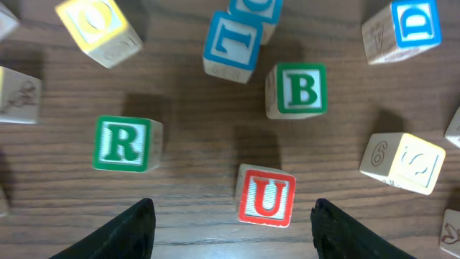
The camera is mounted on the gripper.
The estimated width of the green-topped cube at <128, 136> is 4 centimeters.
